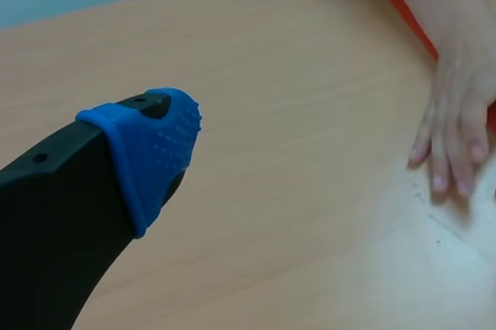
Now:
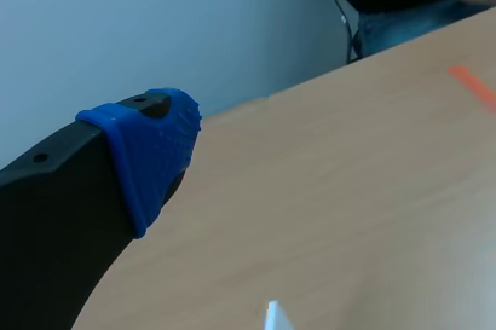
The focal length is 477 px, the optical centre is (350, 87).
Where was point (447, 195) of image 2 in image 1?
[344, 93]
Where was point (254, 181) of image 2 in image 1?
[156, 65]
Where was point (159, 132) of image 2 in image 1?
on the gripper
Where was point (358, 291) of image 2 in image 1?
[241, 173]
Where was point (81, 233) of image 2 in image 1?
on the gripper
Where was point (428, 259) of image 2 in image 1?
[314, 149]
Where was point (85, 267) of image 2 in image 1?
on the gripper
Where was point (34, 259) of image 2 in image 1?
on the gripper
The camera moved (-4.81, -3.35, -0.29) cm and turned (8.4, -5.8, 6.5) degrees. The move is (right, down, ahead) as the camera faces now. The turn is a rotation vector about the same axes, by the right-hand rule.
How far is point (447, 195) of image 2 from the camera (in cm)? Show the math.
In image 1: (344, 93)
Lens distortion: small
Without the rotation = (344, 93) rotated by (-8.4, 5.8, -6.5) degrees = (397, 162)
Parallax in x = 397 - 447 = -50 px
Pixels from centre = 397 - 350 = 47 px
Depth = (focal length * move right - pixels from centre * move ahead) / parallax = (477 * (-4.81) - 47 * (-0.29)) / (-50) = (-2294.37 - (-13.63)) / (-50) = -2280.74 / (-50) = 45.6 cm
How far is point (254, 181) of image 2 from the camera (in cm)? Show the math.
In image 1: (156, 65)
Lens distortion: small
Without the rotation = (156, 65) rotated by (-8.4, 5.8, -6.5) degrees = (212, 153)
Parallax in x = 212 - 254 = -42 px
Pixels from centre = 212 - 350 = -138 px
Depth = (focal length * move right - pixels from centre * move ahead) / parallax = (477 * (-4.81) - (-138) * (-0.29)) / (-42) = (-2294.37 - 40.02) / (-42) = -2334.39 / (-42) = 55.6 cm
